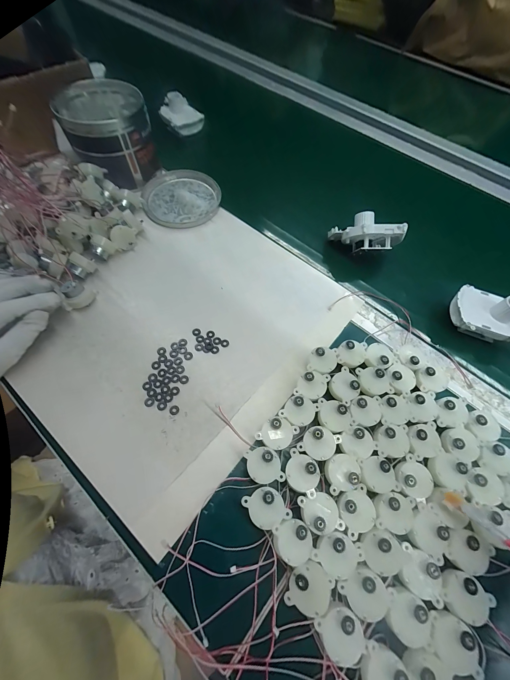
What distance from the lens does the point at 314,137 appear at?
0.72 metres

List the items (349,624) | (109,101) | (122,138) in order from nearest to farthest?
(349,624), (122,138), (109,101)

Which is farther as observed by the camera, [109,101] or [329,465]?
[109,101]

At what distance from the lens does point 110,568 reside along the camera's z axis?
0.28 metres

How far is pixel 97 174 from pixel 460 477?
23.27 inches

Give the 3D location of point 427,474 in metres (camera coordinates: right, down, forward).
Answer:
(0.169, 0.131, 0.249)

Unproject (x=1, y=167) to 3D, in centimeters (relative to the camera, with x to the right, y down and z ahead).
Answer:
(-29.5, -20.1, 29.5)

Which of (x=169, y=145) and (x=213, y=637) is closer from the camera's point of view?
(x=213, y=637)

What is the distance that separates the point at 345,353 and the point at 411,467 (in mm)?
130

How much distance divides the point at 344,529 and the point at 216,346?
0.744 feet

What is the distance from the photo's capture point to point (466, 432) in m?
0.27

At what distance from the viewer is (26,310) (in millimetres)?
282

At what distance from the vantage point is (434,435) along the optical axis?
0.26m

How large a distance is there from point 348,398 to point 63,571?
0.33 meters

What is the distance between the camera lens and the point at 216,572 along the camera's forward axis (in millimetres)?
223

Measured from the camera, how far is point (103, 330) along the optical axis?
32.9 centimetres

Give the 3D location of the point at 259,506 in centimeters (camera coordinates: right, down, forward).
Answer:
(0.4, 15.0, 22.9)

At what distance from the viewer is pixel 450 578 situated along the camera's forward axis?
0.21m

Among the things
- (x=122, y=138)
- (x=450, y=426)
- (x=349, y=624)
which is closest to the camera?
(x=349, y=624)

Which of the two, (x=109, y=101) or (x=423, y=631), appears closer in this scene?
(x=423, y=631)

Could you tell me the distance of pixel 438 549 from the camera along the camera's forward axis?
0.22 m

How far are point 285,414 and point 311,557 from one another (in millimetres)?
119

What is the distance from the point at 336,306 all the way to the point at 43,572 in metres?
0.41
